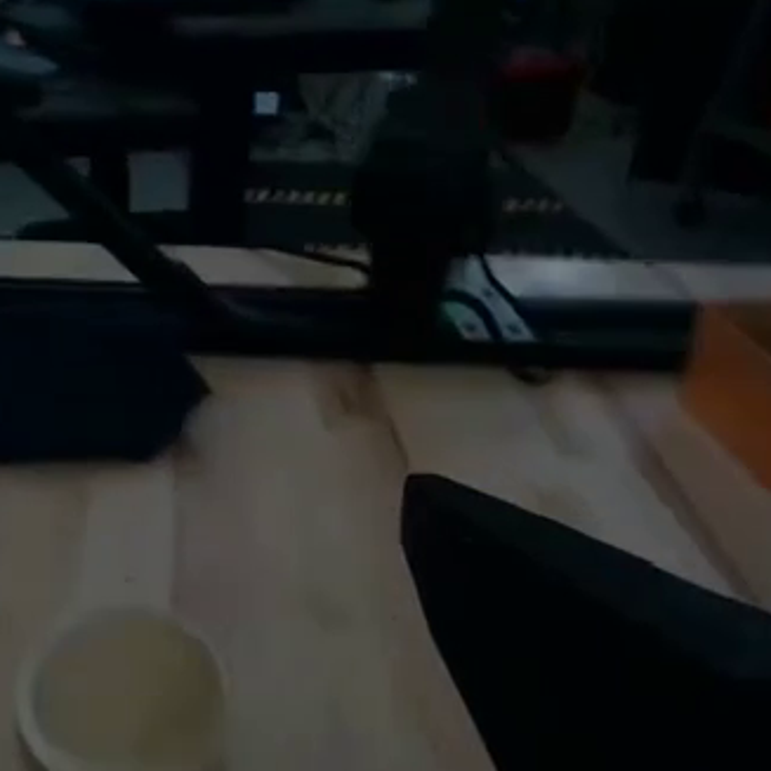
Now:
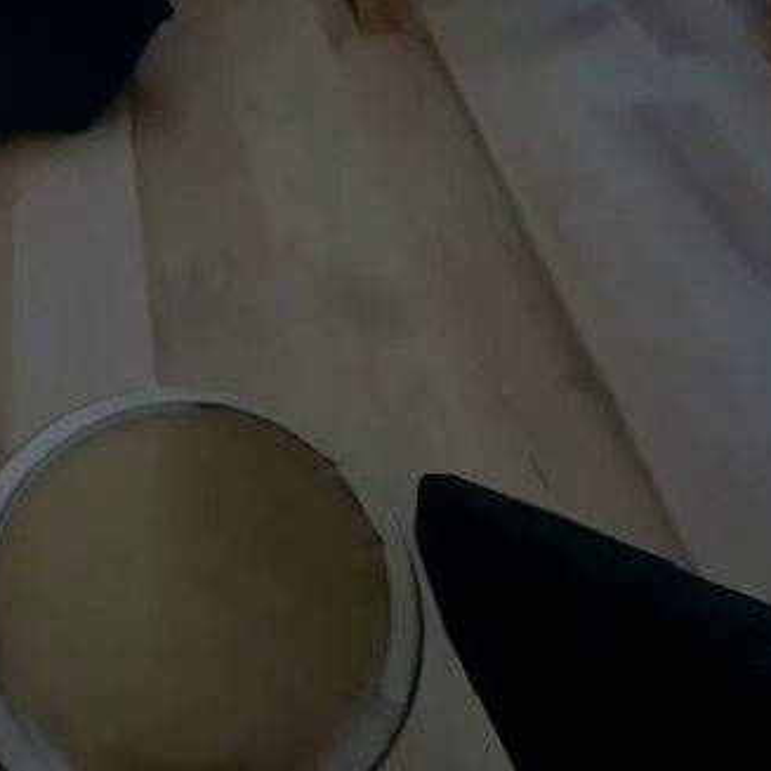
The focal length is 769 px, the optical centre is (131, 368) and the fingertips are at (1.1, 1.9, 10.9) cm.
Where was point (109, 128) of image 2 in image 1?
[160, 462]
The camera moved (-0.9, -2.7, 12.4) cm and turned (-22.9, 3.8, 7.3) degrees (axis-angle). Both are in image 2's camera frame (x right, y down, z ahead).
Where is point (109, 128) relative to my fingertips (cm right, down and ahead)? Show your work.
Match in image 1: (160, 462)
Lens distortion: small
With the camera's turn undone = (160, 462) rotated by (22.9, -3.8, -7.3) degrees = (100, 148)
Parallax in y = 148 - 128 = 20 px
Pixels from centre = 148 - 368 = -220 px
Depth = (focal length * move down - pixels from centre * move ahead) / parallax = (769 * (-2.7) - (-220) * 12.4) / 20 = (-2076.3 - (-2728)) / 20 = 651.7 / 20 = 32.6 cm
Right of the camera = (x - centre x) * depth / focal length = (109 - 131) * 32.6 / 769 = -0.9 cm
Down from the camera = (y - centre y) * depth / focal length = (128 - 368) * 32.6 / 769 = -10.2 cm
From the fingertips = (right, down, depth) - fingertips = (-0.9, -10.2, 32.6) - (1.1, 1.9, 10.9) = (-2.0, -12.1, 21.7) cm
Is that point where the fingertips would close? no
